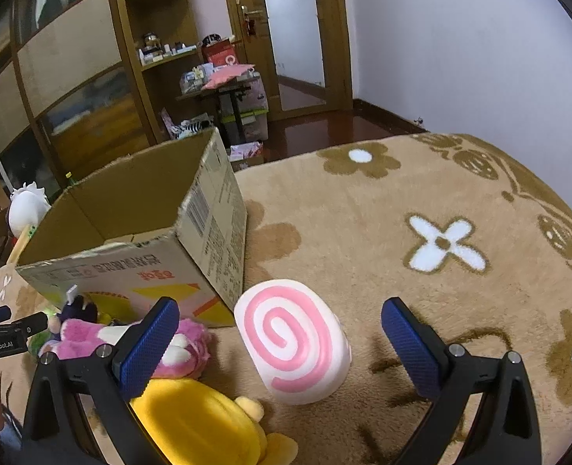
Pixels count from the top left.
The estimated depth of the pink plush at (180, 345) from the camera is 5.0 in.
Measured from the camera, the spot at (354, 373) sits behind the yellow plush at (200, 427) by 2.1 in.
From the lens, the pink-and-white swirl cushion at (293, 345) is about 4.6 in away.
